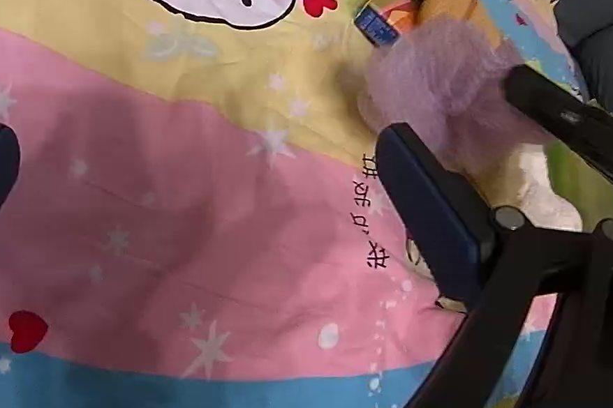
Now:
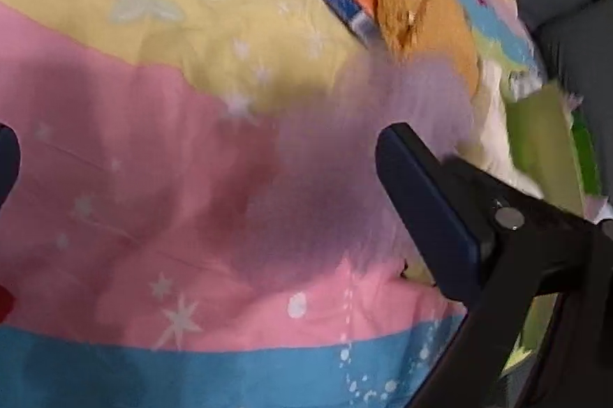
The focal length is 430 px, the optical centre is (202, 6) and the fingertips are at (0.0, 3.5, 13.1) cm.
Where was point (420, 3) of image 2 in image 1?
[459, 26]
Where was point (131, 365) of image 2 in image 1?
[159, 393]
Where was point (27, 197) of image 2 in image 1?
[60, 229]
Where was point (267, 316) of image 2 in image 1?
[297, 347]
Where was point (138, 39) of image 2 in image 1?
[174, 76]
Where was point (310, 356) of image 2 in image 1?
[340, 385]
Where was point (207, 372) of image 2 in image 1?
[235, 401]
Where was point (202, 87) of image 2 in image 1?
[238, 122]
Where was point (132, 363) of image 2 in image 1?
[160, 391]
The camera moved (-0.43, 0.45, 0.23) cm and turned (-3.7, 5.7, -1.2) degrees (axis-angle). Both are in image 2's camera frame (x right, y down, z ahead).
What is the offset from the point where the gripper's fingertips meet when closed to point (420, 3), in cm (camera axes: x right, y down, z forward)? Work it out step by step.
Same point in image 1: (459, 26)
Lens distortion: too large to triangulate
Depth ≈ 27.7 cm
Right of the camera ≈ 15.5 cm
Down from the camera ≈ -0.2 cm
From the fingertips = (right, down, depth) − fingertips = (15.5, -0.2, 27.7) − (0.0, 3.5, 13.1) = (15.5, -3.7, 14.6) cm
Between the fingers? no
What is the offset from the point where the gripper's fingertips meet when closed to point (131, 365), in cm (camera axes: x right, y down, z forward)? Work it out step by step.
Same point in image 1: (159, 393)
Lens distortion: too large to triangulate
Depth ≈ 11.1 cm
Right of the camera ≈ -2.5 cm
Down from the camera ≈ 12.8 cm
From the fingertips = (right, down, depth) − fingertips = (-2.5, 12.8, 11.1) − (0.0, 3.5, 13.1) = (-2.5, 9.3, -2.0) cm
Between the fingers? no
